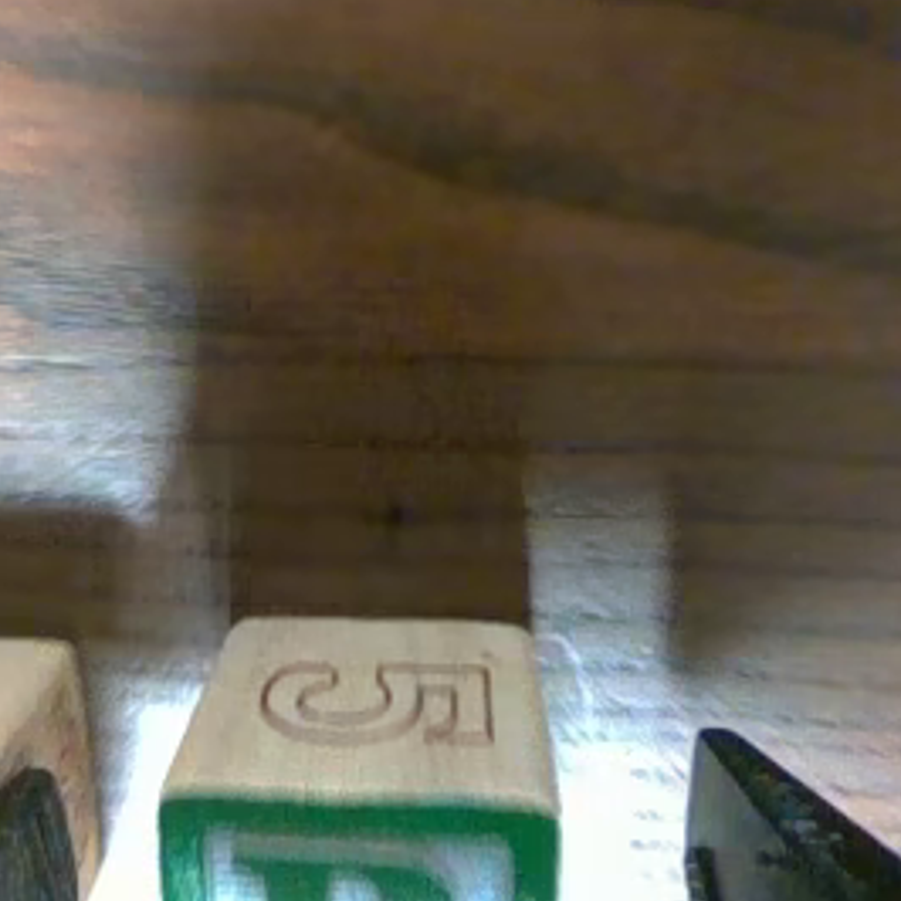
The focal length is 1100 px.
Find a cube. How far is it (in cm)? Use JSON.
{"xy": [353, 824], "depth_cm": 8.0}
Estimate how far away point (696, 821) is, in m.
0.093
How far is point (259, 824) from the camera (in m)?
0.081
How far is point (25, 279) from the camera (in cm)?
10.2
